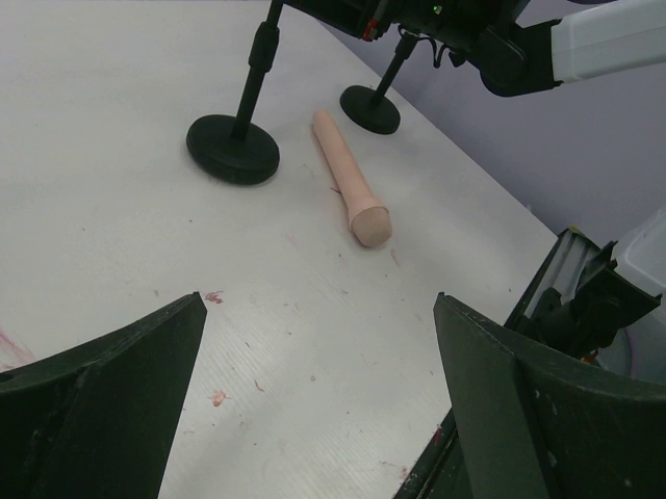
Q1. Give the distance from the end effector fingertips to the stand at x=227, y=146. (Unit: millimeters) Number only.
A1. 366

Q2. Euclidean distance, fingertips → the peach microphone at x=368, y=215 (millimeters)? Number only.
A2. 332

